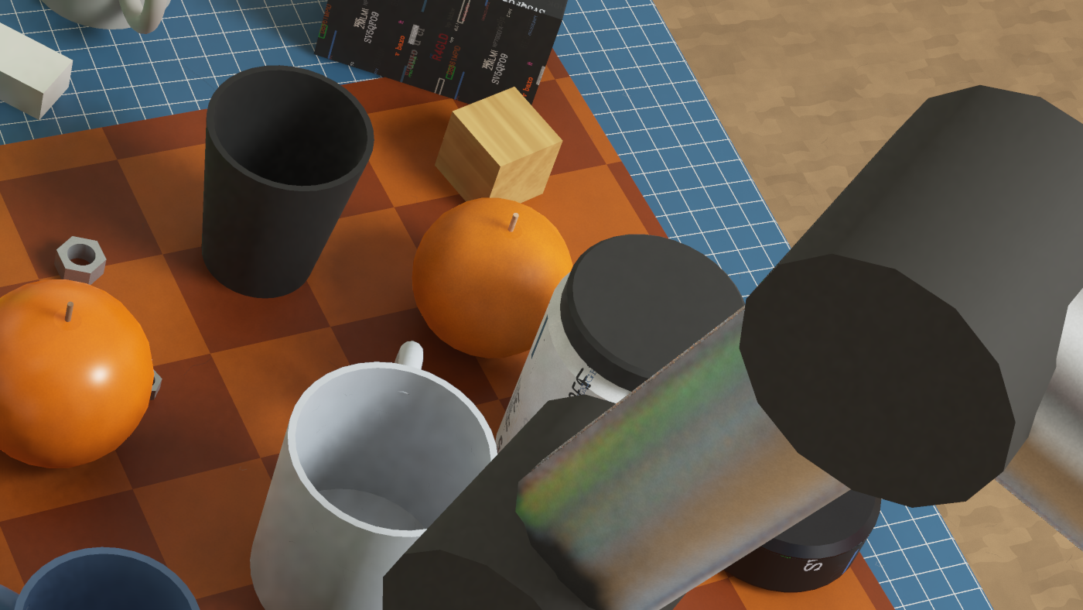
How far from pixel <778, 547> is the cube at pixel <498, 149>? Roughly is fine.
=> approx. 24 cm
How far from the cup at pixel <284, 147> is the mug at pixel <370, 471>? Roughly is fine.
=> approx. 17 cm
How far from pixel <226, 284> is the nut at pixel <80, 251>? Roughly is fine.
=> approx. 7 cm
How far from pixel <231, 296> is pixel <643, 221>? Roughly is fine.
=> approx. 21 cm
